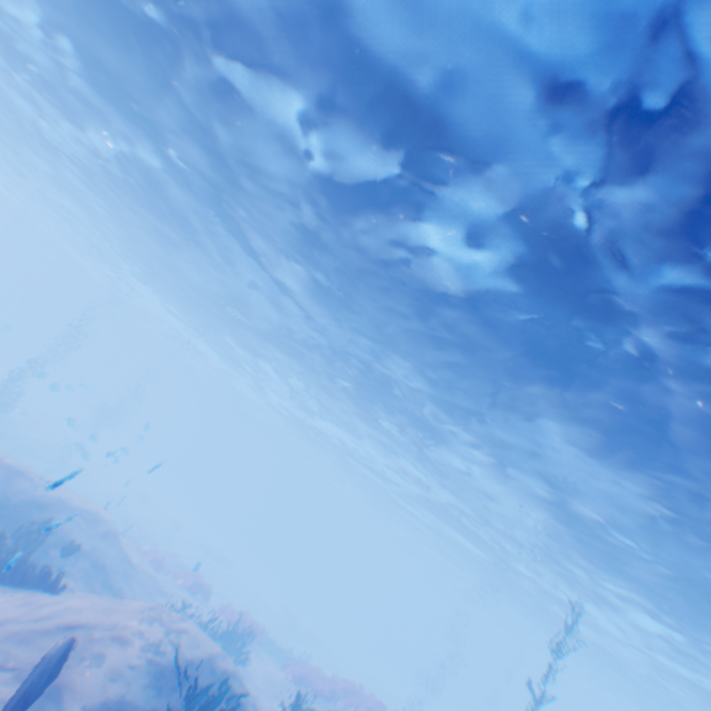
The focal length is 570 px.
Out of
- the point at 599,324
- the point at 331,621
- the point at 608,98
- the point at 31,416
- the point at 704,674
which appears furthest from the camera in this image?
the point at 331,621

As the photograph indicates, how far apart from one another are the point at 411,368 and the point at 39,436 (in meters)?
33.2

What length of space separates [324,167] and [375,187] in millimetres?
1694

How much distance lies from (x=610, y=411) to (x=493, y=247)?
564cm

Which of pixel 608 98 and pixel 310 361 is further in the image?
pixel 310 361

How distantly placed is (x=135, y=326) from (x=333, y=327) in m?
65.5

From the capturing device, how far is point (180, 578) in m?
27.2

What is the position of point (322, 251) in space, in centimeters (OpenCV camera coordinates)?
(-101, -345, 1827)

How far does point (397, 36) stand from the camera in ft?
29.4

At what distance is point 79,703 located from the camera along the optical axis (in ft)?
31.2

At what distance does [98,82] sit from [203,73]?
746 centimetres

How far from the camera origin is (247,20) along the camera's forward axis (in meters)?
11.3

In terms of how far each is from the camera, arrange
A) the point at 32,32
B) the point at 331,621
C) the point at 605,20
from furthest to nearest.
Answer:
1. the point at 331,621
2. the point at 32,32
3. the point at 605,20

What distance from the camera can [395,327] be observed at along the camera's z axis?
1936 centimetres

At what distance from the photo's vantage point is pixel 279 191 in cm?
1675

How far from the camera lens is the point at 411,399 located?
24.6m

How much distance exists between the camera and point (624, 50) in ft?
21.8

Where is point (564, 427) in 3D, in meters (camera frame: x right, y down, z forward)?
(6.27, 2.06, 16.83)

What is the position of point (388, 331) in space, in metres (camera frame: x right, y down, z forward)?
(1.22, -0.96, 20.07)

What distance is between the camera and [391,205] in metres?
13.3

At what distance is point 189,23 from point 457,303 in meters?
9.40

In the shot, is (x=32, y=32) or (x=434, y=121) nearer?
(x=434, y=121)

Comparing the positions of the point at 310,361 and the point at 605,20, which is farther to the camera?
the point at 310,361
